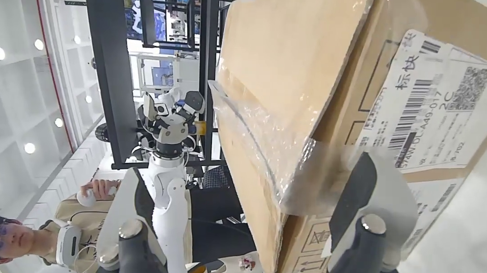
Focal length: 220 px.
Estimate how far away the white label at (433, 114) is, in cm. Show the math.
Physical size ≈ 7.9 cm
Edges: (407, 171), (464, 51)
Size in pixels = √((464 − 407)² + (171 − 51)²) = 133 px
Distance from the camera = focal length × physical size ÷ size in pixels = 220 × 7.9 ÷ 133 = 13.1 cm
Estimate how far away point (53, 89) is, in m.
4.14
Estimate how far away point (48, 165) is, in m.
4.07
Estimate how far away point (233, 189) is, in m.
1.02
